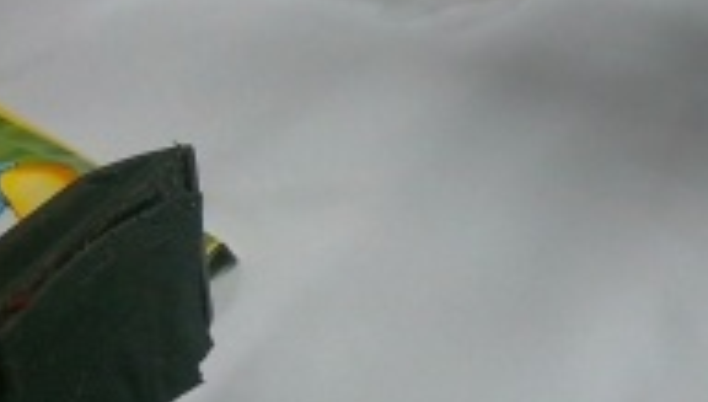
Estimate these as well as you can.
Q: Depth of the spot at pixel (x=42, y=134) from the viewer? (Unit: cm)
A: 25.3 centimetres
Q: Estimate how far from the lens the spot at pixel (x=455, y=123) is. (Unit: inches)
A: 10.5 inches
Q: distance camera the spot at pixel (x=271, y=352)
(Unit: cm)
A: 20.0 centimetres
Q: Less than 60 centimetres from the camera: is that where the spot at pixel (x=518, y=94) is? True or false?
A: true
